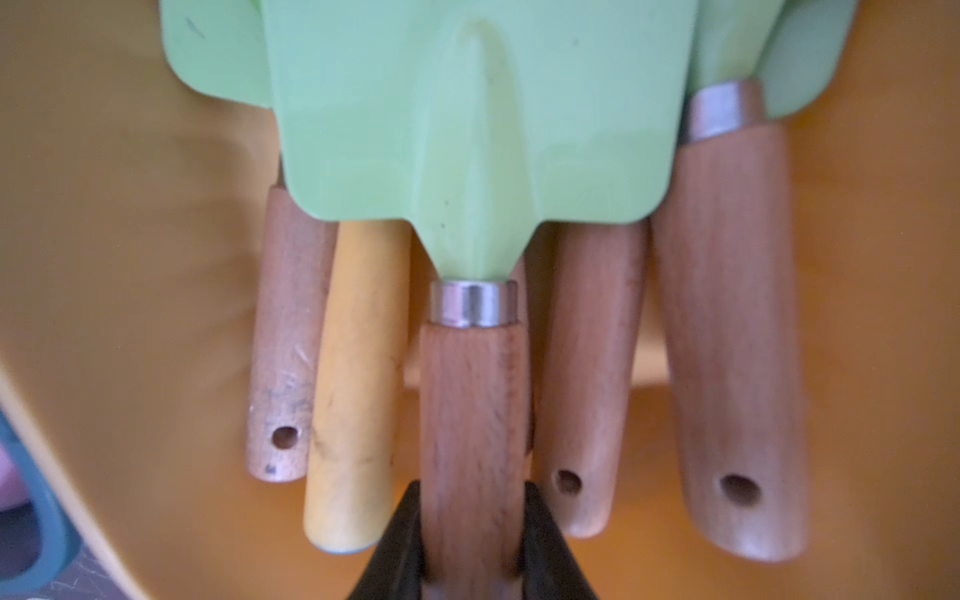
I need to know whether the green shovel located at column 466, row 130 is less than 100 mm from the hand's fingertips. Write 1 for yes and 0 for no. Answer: 1
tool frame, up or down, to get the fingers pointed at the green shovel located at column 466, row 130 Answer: up
